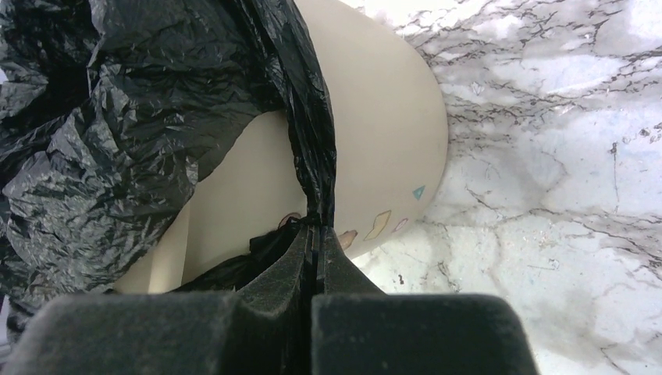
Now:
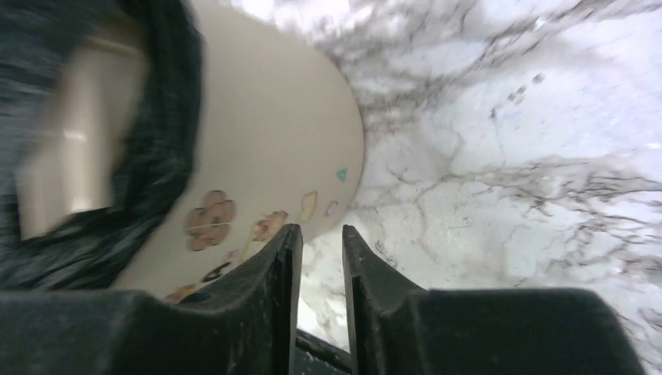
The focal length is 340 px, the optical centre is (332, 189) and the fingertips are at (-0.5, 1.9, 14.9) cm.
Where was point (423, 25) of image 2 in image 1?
[542, 30]
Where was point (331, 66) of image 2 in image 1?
[422, 64]
